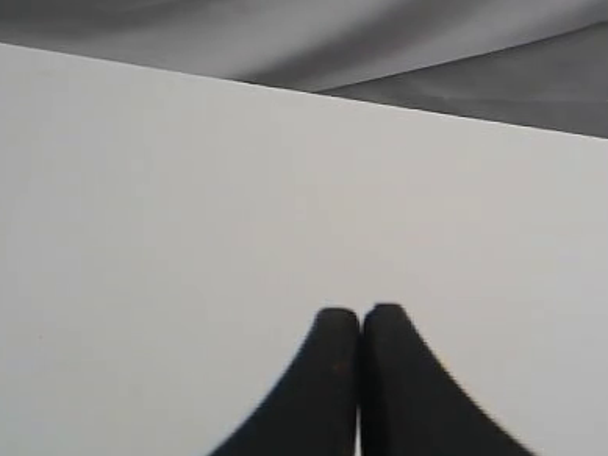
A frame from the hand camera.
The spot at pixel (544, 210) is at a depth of 54.8 cm.
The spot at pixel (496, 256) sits 49.5 cm from the camera.
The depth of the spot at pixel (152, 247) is 49.6 cm.
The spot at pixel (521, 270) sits 48.2 cm from the camera.
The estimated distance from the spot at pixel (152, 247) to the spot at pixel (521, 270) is 23.4 cm.
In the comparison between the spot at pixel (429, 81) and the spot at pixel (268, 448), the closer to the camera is the spot at pixel (268, 448).
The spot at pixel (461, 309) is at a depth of 44.9 cm.
